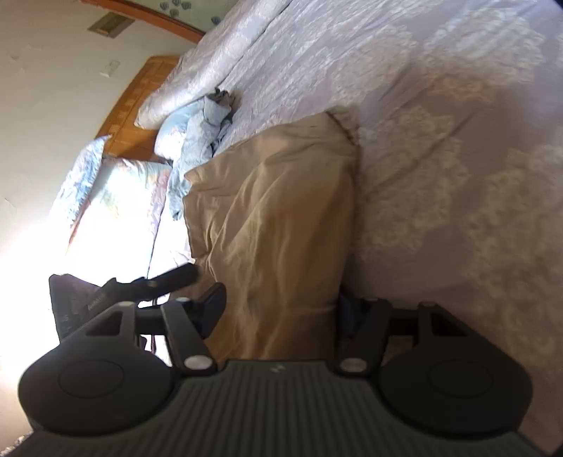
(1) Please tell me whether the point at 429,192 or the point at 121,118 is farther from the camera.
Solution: Looks like the point at 121,118.
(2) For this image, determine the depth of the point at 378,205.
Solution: 148 mm.
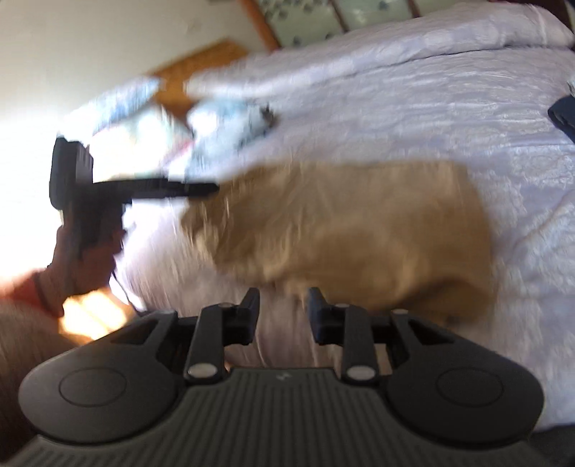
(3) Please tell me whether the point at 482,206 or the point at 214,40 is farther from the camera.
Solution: Looks like the point at 214,40.
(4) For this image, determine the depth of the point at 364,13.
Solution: 1574 mm.
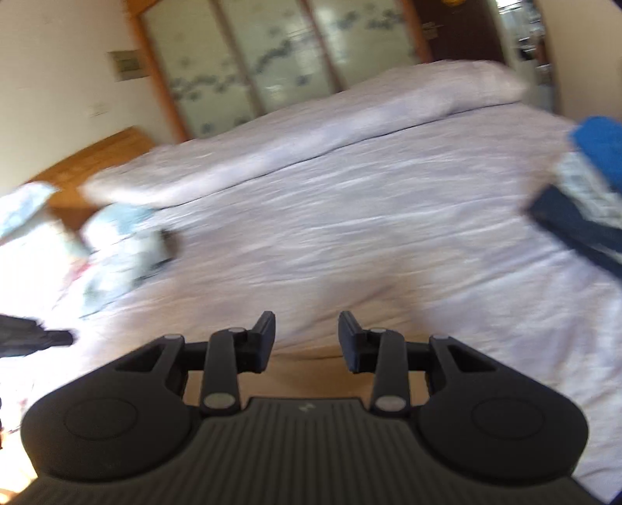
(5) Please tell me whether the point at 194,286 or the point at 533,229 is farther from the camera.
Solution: Looks like the point at 194,286.
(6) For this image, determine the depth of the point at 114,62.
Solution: 1512 mm.
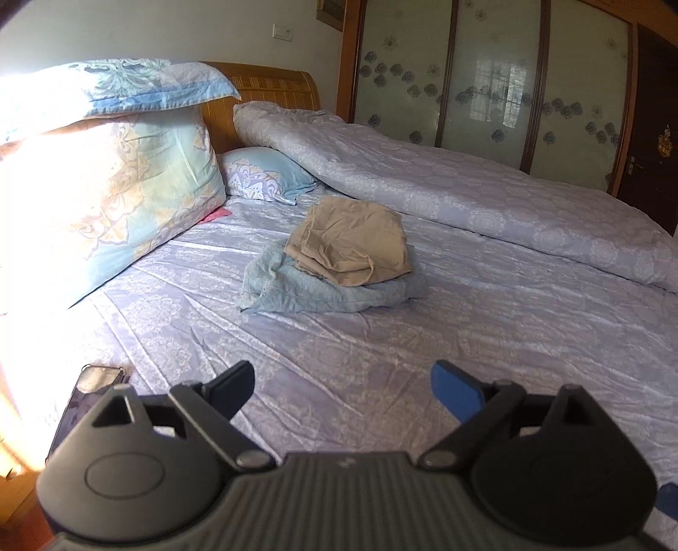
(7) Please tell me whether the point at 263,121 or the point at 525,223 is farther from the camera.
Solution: Looks like the point at 263,121.
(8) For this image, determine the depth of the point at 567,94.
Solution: 1391 mm.
